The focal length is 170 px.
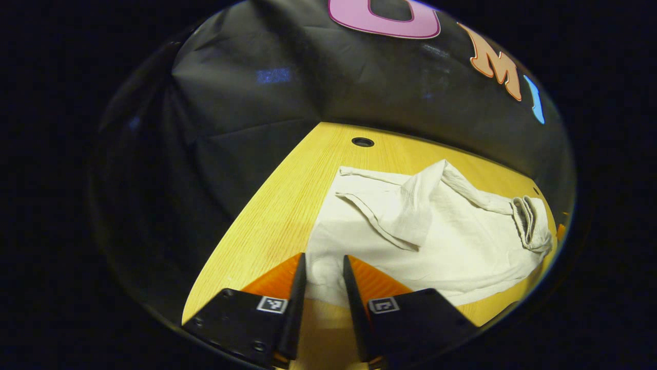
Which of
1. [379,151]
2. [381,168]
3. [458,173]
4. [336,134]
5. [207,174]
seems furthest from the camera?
[207,174]

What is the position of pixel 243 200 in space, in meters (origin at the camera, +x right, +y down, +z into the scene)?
(-0.359, 0.062, 0.634)

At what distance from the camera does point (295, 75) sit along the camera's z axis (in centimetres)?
31.9

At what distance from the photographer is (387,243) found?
145mm

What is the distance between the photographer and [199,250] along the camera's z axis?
499mm

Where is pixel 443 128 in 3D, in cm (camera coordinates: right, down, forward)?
(34.6, -20.3, 37.2)

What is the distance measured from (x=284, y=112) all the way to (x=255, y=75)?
0.155m

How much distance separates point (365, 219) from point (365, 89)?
37.1 centimetres

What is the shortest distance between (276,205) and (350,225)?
9.1 cm

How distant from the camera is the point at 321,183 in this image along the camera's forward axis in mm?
228

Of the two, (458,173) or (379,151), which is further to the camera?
(379,151)

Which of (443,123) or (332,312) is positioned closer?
(332,312)

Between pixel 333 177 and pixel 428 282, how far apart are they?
0.197 meters

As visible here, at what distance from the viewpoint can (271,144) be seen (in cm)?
47.0

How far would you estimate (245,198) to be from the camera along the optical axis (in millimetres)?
630

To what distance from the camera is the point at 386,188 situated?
0.730 feet

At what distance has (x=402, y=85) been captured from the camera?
308 mm

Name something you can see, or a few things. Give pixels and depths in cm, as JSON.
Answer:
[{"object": "trousers", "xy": [436, 236], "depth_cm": 14.5}]
